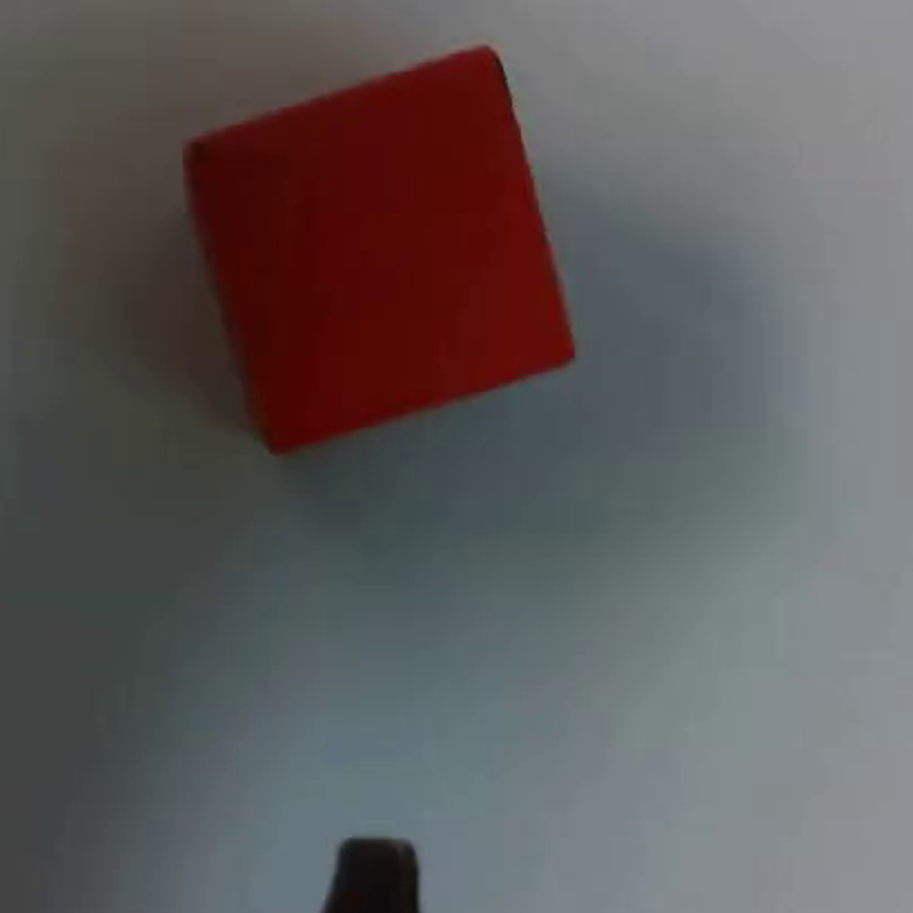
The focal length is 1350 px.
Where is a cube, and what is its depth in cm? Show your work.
Pixel: (381, 248)
Opposite edges: (219, 297), (538, 204)
Apparent span = √((538 - 219)² + (297 - 204)²) = 332 px
Physical span ≈ 5.1 cm
Distance from the camera = focal length · physical span / apparent span = 1350 · 5.1 / 332 = 20.7 cm
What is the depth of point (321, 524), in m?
0.262
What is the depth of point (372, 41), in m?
0.254
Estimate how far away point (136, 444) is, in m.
0.258
